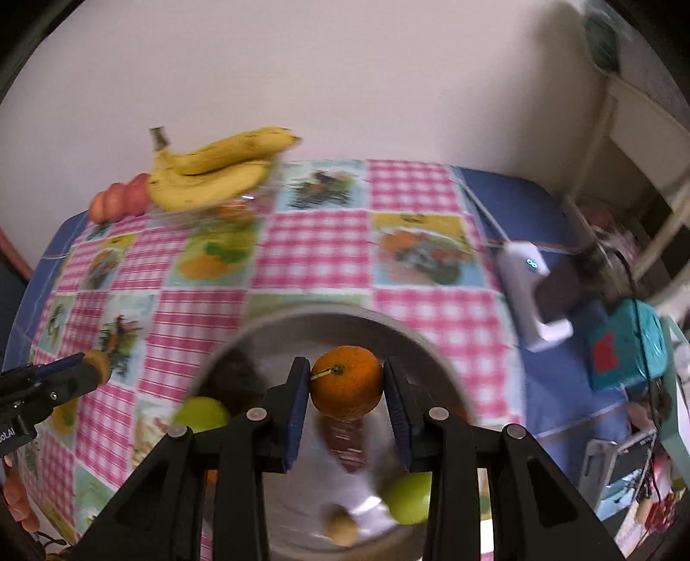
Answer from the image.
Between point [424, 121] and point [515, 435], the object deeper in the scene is point [424, 121].
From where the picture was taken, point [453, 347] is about 20.9 cm away.
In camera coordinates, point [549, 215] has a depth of 30.8 cm.
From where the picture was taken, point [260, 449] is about 6.5 cm away.
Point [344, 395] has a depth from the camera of 10.8 cm.
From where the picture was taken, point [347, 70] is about 25.5 cm away.
